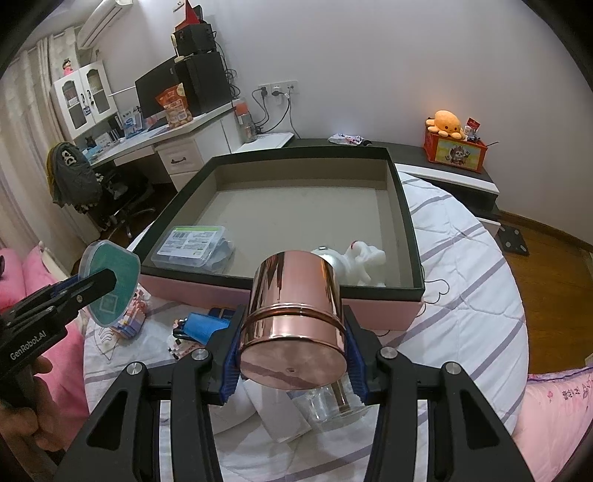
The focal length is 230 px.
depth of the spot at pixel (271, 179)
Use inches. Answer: 13.8 in.
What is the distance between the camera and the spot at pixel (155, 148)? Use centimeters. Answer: 100.6 cm.
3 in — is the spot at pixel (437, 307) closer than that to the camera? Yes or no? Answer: No.
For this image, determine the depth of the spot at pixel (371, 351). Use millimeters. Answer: 78 mm.
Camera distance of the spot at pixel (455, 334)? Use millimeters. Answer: 152 mm.
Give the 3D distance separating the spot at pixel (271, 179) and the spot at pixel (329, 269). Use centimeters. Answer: 27.3 cm.
